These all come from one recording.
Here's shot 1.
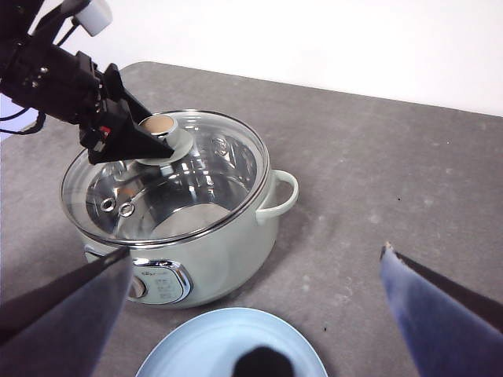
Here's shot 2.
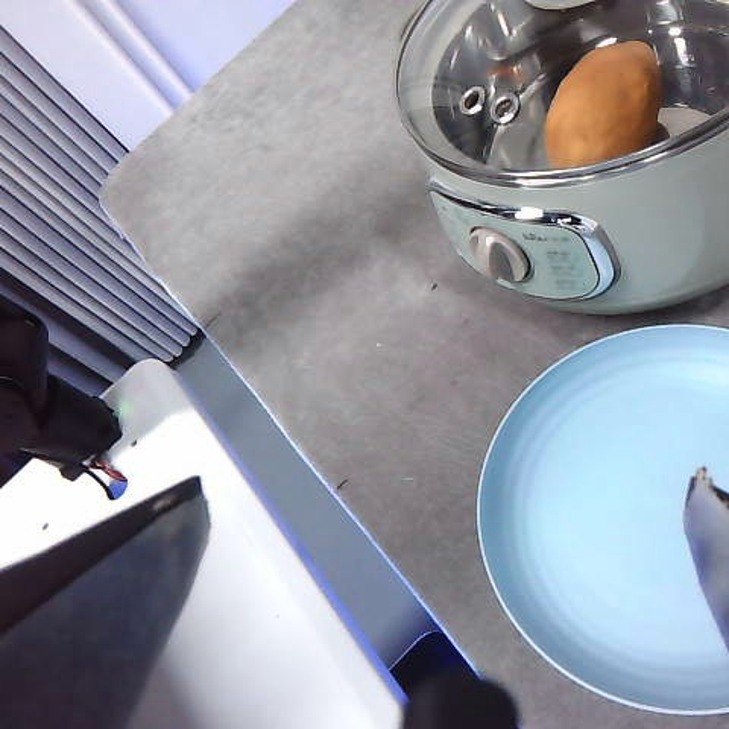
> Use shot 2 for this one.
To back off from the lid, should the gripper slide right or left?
Left
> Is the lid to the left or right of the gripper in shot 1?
Left
